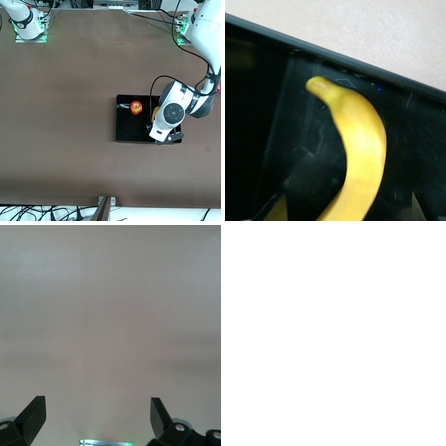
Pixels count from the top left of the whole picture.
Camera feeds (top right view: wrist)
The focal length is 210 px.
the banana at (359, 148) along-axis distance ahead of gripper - 1cm
